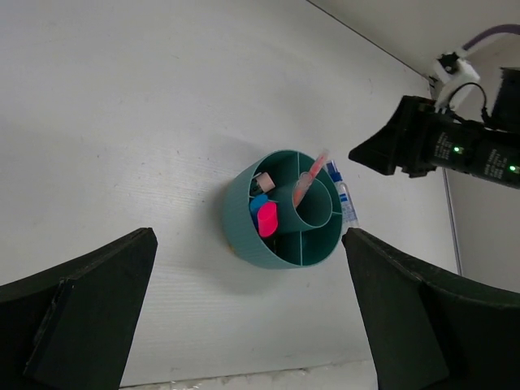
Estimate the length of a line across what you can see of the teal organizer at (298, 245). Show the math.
Actual size ≈ 15.8 cm
Edges: (223, 209), (340, 209)
Size in the image = 340 - 223 = 117 px
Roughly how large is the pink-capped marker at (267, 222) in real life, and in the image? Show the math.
Actual size ≈ 3.7 cm
Edges: (266, 203), (268, 236)
Size in the image = √((268 - 266)² + (236 - 203)²) = 33 px
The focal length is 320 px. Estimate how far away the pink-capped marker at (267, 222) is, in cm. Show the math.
Depth = focal length · actual size / size in the image = 320 · 3.7 / 33 = 35.9 cm
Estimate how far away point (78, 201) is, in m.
0.35
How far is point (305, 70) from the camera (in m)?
0.61
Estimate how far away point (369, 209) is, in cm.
61.1
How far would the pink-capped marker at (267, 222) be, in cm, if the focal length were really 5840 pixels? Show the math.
Depth = focal length · actual size / size in the image = 5840 · 3.7 / 33 = 654.8 cm
